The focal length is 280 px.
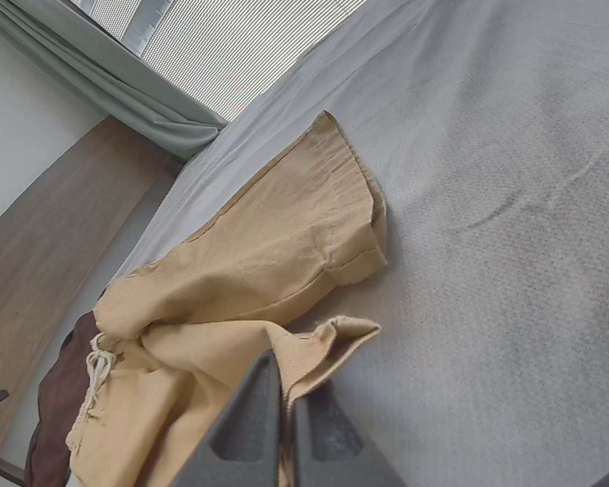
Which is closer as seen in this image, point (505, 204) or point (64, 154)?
point (505, 204)

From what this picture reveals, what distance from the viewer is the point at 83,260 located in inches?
33.44

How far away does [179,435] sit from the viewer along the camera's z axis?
15.5 cm

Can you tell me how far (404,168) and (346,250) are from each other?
79 mm

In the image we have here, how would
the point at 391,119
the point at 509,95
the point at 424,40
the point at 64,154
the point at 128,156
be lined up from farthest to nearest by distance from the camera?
the point at 128,156
the point at 64,154
the point at 424,40
the point at 391,119
the point at 509,95

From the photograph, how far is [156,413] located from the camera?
17.4cm

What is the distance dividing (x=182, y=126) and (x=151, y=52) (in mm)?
380

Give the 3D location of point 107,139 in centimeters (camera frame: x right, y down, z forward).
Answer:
(-91.0, -45.7, 105.7)

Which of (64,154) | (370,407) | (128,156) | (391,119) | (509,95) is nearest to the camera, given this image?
(370,407)

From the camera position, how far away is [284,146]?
356 mm

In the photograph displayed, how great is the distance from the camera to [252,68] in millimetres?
1027

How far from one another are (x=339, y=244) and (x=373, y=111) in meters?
0.172

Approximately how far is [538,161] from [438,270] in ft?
0.210

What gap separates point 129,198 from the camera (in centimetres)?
106.5

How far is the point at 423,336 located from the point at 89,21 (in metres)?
1.582

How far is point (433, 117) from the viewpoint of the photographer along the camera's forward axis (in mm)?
165

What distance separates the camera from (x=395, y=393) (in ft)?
0.322

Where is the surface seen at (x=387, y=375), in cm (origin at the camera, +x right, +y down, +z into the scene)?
(3.2, 5.1, 10.5)

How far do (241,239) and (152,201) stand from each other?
1089 mm

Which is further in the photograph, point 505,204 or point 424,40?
point 424,40

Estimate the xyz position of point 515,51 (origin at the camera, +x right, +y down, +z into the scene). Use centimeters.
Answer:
(14.1, -11.8, 13.3)

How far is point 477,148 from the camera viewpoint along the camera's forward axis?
0.126 meters
